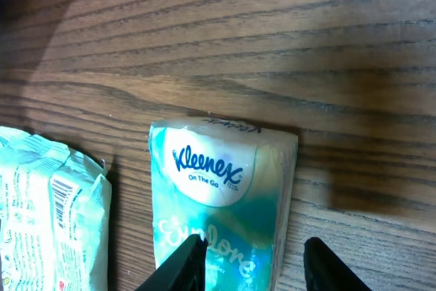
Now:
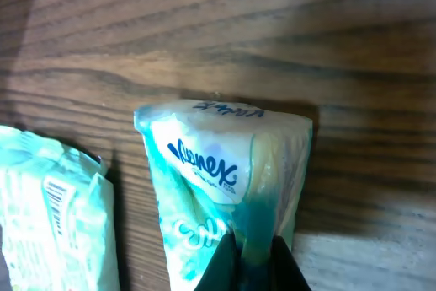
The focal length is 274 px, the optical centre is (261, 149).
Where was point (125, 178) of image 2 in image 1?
[123, 180]
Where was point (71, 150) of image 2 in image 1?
[76, 153]
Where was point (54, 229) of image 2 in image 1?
[55, 222]
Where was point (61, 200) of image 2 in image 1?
[65, 196]
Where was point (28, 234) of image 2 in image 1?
[28, 227]
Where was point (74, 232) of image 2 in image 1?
[74, 225]
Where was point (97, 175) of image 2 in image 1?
[100, 175]
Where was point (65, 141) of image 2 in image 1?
[71, 145]
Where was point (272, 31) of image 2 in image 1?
[255, 68]
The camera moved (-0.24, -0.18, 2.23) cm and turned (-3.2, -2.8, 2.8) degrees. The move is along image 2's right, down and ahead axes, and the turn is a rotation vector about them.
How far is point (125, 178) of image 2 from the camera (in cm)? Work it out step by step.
Match in image 1: (123, 180)
Lens distortion: small
Without the rotation = (123, 180) rotated by (3.2, 2.8, -2.8) degrees = (141, 170)
Shift in x = 141 - 125 = 16 px
Pixels from centre = 141 - 261 = -120 px
Depth = (focal length * move right - pixels from centre * move ahead) / shift = (274 * (-0.24) - (-120) * 2.23) / 16 = (-65.76 - (-267.6)) / 16 = 201.84 / 16 = 12.6 cm
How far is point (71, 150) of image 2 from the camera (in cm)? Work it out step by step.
Match in image 1: (76, 153)
Lens distortion: small
Without the rotation = (76, 153) rotated by (3.2, 2.8, -2.8) degrees = (95, 146)
Shift in x = 95 - 71 = 24 px
Pixels from centre = 95 - 261 = -166 px
Depth = (focal length * move right - pixels from centre * move ahead) / shift = (274 * (-0.24) - (-166) * 2.23) / 24 = (-65.76 - (-370.18)) / 24 = 304.42 / 24 = 12.7 cm
